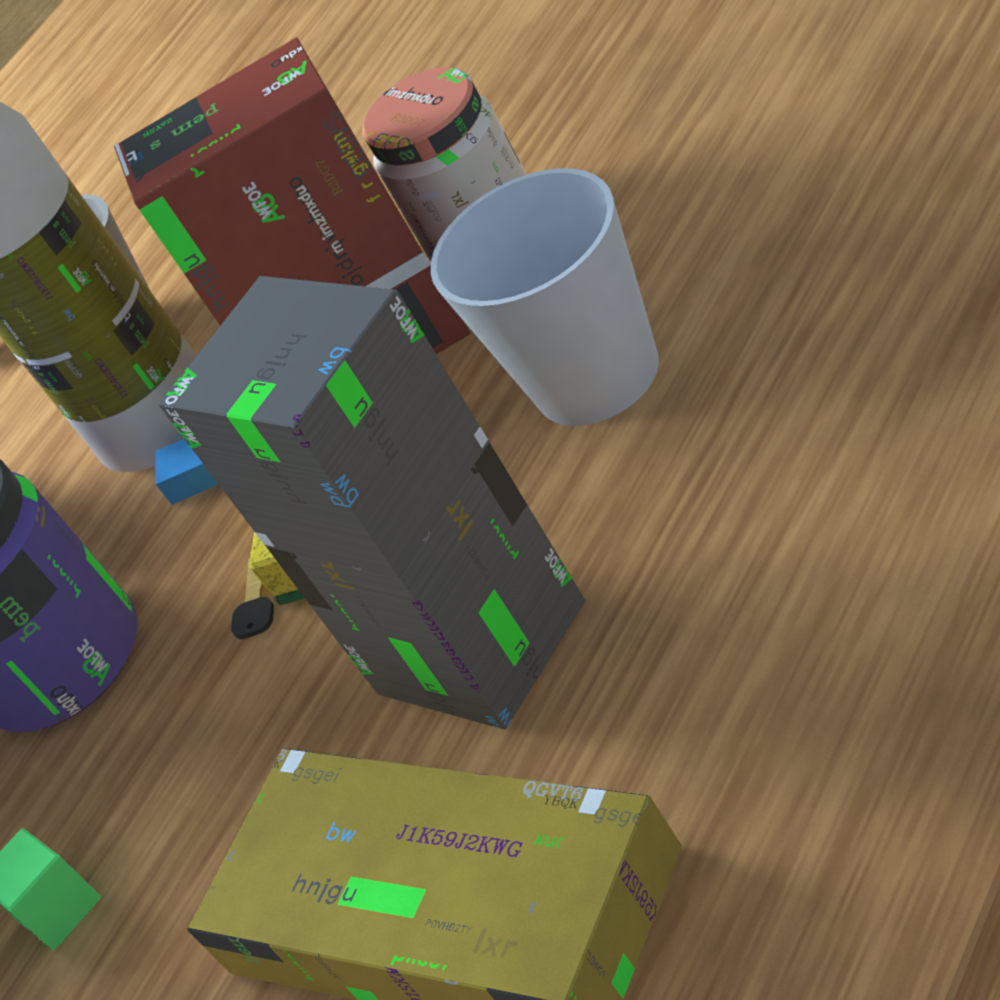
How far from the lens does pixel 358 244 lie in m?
0.956

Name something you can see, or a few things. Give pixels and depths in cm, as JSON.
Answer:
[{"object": "block", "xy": [42, 889], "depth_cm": 82.3}, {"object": "jar", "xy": [438, 149], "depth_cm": 97.5}]

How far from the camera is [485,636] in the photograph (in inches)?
31.29

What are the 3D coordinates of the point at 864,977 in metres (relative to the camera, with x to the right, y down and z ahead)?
(0.125, 0.163, 0.671)

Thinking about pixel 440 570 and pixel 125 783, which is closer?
pixel 440 570

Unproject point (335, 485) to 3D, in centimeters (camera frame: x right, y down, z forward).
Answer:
(-6.0, -0.5, 71.4)

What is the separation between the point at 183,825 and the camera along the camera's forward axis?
85.6cm

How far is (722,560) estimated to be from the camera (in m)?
0.828

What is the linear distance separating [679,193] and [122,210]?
40.8 centimetres

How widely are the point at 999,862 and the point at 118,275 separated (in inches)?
21.21

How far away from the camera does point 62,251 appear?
3.156 feet

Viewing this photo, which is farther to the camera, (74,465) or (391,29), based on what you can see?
(391,29)

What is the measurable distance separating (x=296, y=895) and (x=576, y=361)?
0.907 feet

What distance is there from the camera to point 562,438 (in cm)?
92.4

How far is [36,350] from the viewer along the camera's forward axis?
0.990m

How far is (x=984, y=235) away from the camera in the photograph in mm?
896

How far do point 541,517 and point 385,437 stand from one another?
0.576 ft

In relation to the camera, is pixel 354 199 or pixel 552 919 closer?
pixel 552 919
